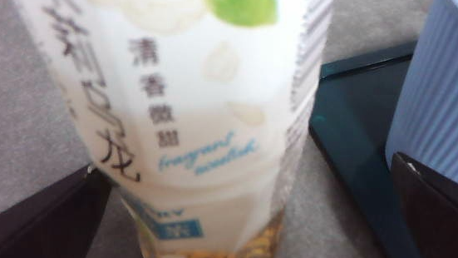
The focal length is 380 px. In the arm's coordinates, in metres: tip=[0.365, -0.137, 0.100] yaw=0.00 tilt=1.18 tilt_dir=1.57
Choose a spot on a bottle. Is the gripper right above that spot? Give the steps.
Bottle: pixel (189, 66)
Spot straight below the gripper: (255, 256)
Error right in the picture ~ -0.011 m
Error up in the picture ~ -0.025 m, after correcting for the viewing angle (in raw pixels, the point is above the landing spot)
Picture right, in the arm's axes = (cos(yaw), sin(yaw)) = (cos(0.00), sin(0.00)) = (1.000, 0.000)
Picture up, in the arm's axes = (-sin(yaw), cos(yaw)) = (0.000, 1.000)
Move = error right * picture right + error up * picture up = -0.011 * (1.000, 0.000) + (-0.025) * (0.000, 1.000) = (-0.011, -0.025) m
New position = tip + move = (0.365, -0.137) + (-0.011, -0.025) = (0.354, -0.162) m
Distance to move = sqrt((-0.011)**2 + (-0.025)**2) = 0.027 m
Lined up (within 0.02 m)? 0.027 >= 0.02, so no
